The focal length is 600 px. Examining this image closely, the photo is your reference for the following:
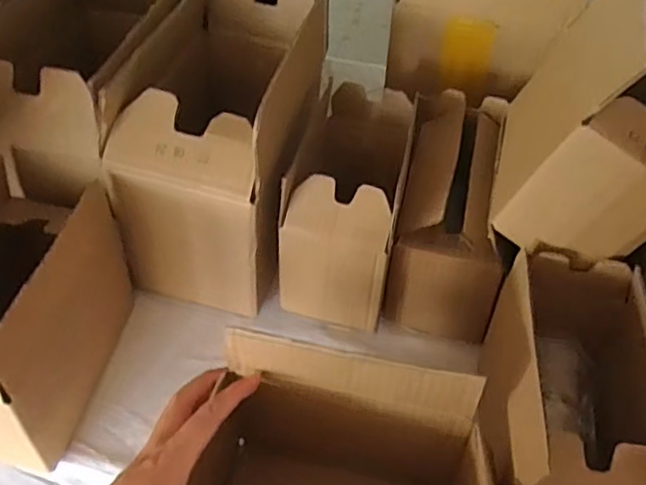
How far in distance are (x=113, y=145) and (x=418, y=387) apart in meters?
0.304

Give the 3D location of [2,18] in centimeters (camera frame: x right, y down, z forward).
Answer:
(-28.5, -19.9, 54.0)

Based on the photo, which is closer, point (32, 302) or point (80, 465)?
point (32, 302)

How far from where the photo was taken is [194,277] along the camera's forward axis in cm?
56.3

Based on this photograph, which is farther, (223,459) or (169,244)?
(169,244)

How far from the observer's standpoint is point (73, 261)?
17.74 inches

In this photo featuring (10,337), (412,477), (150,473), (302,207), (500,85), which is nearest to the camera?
(150,473)

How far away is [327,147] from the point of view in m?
0.611

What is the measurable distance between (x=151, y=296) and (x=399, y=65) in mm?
360

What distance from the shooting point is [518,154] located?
0.511 metres

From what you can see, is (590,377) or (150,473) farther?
(590,377)

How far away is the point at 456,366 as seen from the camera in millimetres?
567

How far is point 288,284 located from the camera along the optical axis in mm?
555

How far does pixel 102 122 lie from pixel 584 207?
363mm

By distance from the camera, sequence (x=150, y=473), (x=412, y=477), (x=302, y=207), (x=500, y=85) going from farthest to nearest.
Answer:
(x=500, y=85), (x=302, y=207), (x=412, y=477), (x=150, y=473)

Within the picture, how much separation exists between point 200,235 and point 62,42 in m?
0.276

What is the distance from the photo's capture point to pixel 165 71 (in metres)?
0.561

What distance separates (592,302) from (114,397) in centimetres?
41.5

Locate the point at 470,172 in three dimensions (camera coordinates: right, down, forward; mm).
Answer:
(131, -62, 528)

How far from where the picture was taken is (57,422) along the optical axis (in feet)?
1.564

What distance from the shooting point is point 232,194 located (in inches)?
18.56

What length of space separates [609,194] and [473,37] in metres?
0.281

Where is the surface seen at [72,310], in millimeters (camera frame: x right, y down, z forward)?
(-193, 52, 465)
